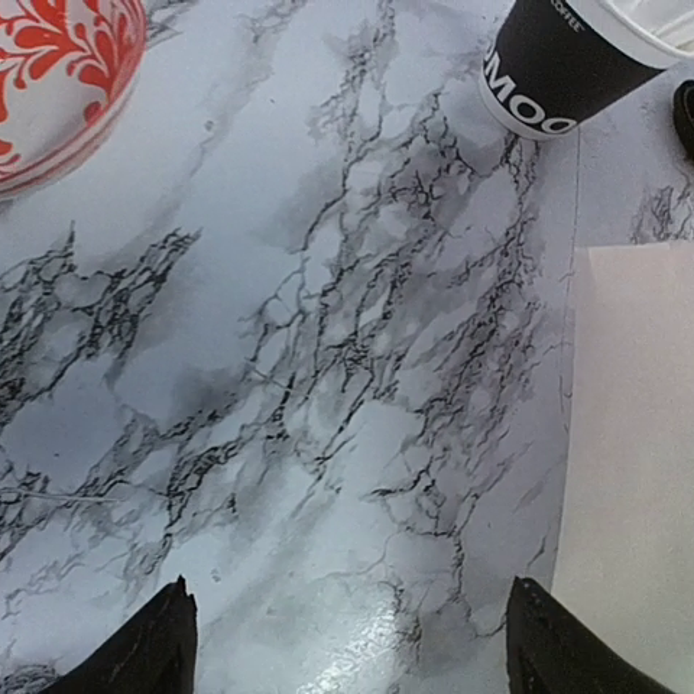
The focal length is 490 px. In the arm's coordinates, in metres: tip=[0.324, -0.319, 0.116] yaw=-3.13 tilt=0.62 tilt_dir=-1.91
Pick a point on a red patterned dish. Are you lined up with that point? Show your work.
Red patterned dish: at (10, 93)
Where the gripper would land, going straight down: (292, 522)
Gap right in the picture ≈ -0.140 m
Gap up in the picture ≈ 0.189 m
Picture right, in the arm's axes = (cos(yaw), sin(yaw)) = (cos(-3.13), sin(-3.13)) = (-1.000, -0.012)
Picture up, in the arm's axes = (-sin(yaw), cos(yaw)) = (0.012, -1.000)
Move = gap right × picture right + gap up × picture up = -0.140 × (-1.000, -0.012) + 0.189 × (0.012, -1.000) = (0.142, -0.187) m
Target = tip + move = (0.324, -0.319) + (0.142, -0.187) = (0.466, -0.506) m
Length of the move = √(0.142² + (-0.187)²) = 0.235 m
Lined up (within 0.02 m)? 0.235 ≥ 0.02, so no
